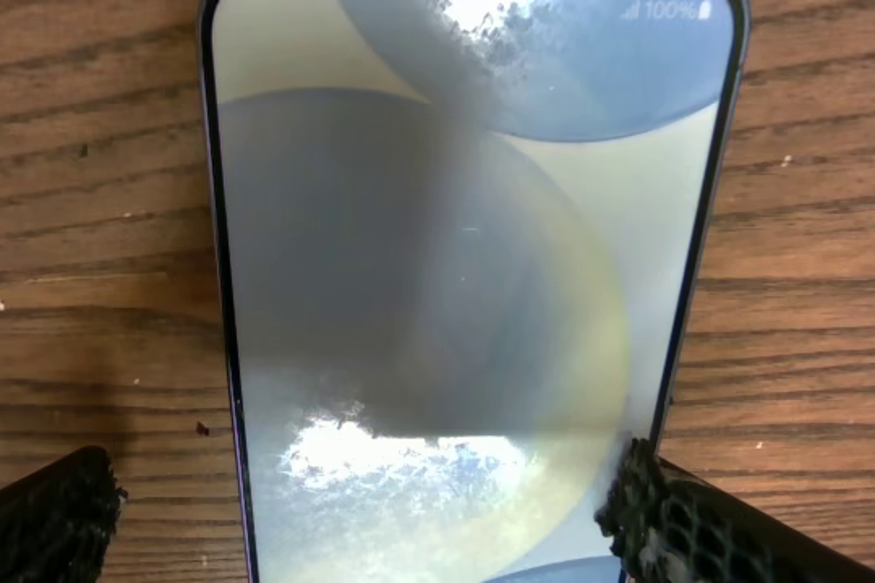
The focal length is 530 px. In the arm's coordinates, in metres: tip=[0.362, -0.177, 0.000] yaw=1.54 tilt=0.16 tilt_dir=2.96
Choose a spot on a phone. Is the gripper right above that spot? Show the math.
Phone: at (464, 144)
Where the gripper would land: (368, 473)
Error right in the picture ≈ 0.013 m
Error up in the picture ≈ 0.058 m
Picture right, in the arm's axes = (cos(yaw), sin(yaw)) = (cos(1.54), sin(1.54)) = (0.031, 1.000)
Picture up, in the arm's axes = (-sin(yaw), cos(yaw)) = (-1.000, 0.031)
Move = error right · picture right + error up · picture up = 0.013 · (0.031, 1.000) + 0.058 · (-1.000, 0.031) = (-0.058, 0.015) m
New position = tip + move = (0.362, -0.177) + (-0.058, 0.015) = (0.304, -0.162) m
Distance to move = √((-0.058)² + 0.015²) = 0.060 m
Lined up (within 0.02 m)? 0.060 ≥ 0.02, so no
